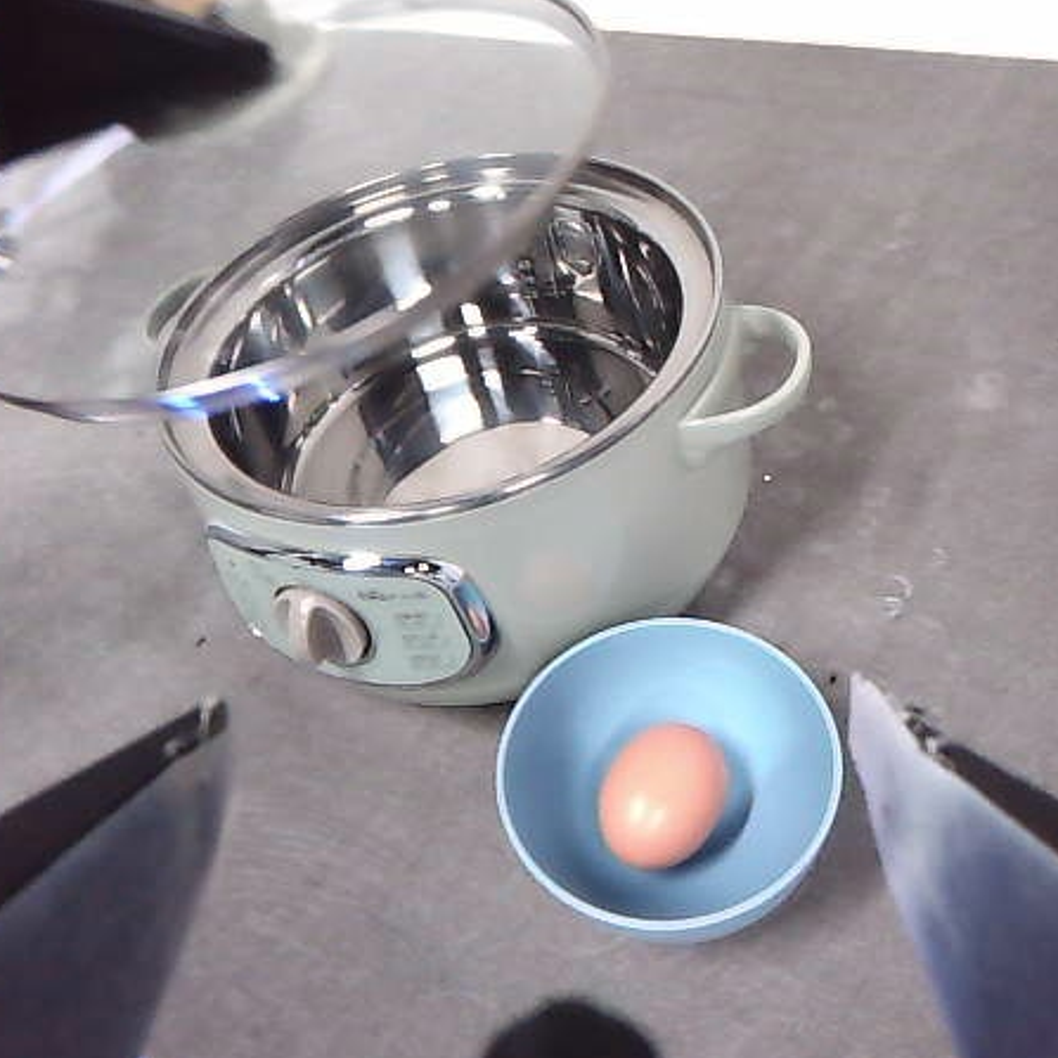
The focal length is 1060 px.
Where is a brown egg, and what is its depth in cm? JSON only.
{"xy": [666, 791], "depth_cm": 38.0}
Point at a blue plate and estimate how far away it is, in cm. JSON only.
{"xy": [559, 786], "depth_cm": 40.3}
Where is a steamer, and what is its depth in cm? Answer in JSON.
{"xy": [595, 529], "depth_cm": 38.2}
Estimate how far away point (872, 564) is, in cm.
47.6
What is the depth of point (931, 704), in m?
0.426
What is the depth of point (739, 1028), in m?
0.360
